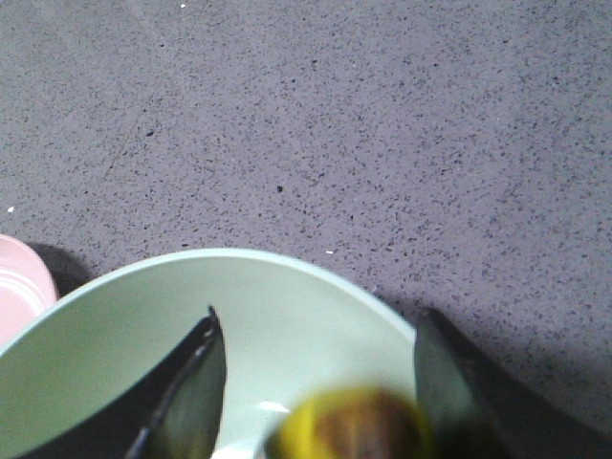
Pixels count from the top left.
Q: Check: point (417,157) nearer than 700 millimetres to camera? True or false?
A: True
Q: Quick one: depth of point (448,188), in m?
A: Around 0.278 metres
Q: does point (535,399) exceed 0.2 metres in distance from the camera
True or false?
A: False
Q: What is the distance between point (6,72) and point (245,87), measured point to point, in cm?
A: Around 27.2 centimetres
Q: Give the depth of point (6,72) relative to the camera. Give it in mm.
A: Around 467 millimetres
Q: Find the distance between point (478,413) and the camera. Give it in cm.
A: Around 7.1 centimetres
